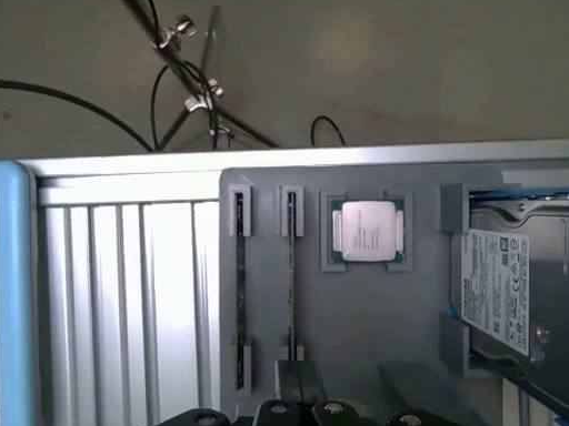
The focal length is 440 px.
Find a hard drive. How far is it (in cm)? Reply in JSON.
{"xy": [563, 361], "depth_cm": 19.5}
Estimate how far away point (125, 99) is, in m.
1.17
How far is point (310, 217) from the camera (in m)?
0.32
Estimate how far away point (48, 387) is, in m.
0.33
